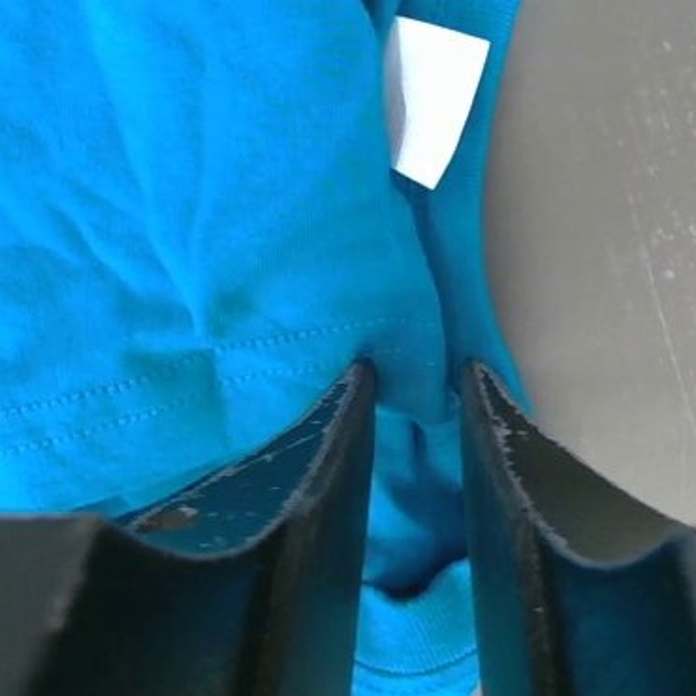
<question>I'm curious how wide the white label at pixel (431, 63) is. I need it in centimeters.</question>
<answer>1.5 cm</answer>
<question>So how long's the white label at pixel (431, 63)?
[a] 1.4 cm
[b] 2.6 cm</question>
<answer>[b]</answer>
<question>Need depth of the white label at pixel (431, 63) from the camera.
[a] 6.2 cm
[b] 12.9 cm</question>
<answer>[b]</answer>
